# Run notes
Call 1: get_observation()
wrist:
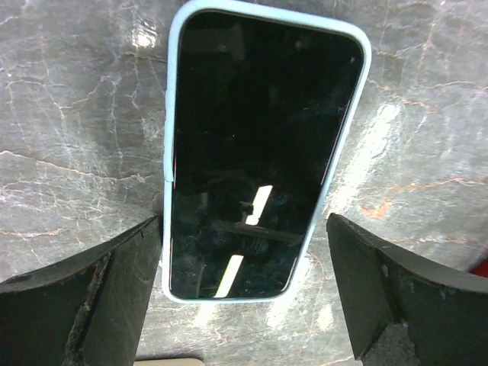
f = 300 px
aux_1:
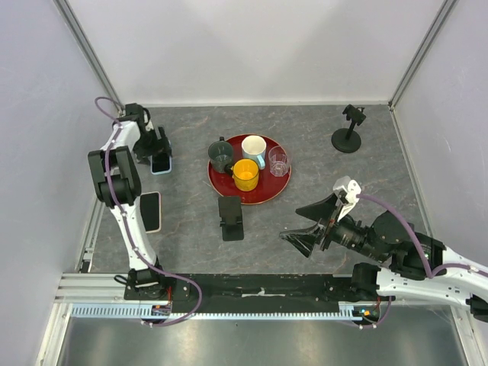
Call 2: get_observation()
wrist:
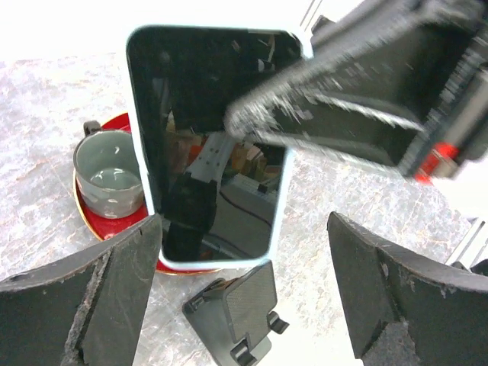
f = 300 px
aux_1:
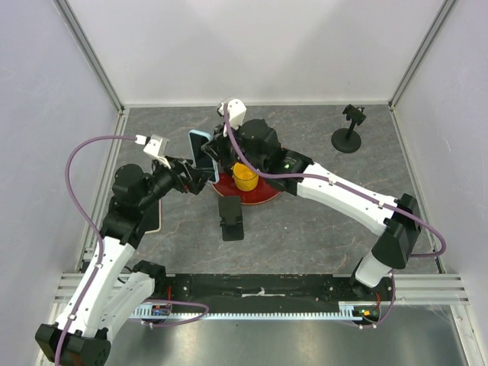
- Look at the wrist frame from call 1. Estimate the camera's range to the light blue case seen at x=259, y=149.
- I'd estimate 5.1 in.
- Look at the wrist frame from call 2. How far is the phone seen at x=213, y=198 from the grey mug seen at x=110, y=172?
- That's roughly 11.8 in.
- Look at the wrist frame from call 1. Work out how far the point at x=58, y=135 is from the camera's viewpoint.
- I'd estimate 4.7 in.
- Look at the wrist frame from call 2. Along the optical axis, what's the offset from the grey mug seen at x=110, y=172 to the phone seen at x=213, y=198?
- Estimated -9.6 in.
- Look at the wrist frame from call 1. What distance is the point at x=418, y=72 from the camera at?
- About 5.2 in from the camera.
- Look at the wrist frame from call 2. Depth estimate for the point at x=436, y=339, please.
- It's about 2.6 in away.
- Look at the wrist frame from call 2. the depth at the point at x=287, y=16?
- About 33.7 in from the camera.
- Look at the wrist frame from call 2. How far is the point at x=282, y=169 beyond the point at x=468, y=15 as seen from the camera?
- The point at x=282, y=169 is 2.3 in farther back.
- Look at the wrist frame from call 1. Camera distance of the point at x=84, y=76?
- Approximately 4.3 in.
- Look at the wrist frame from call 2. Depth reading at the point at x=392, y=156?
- The depth is 5.2 in.
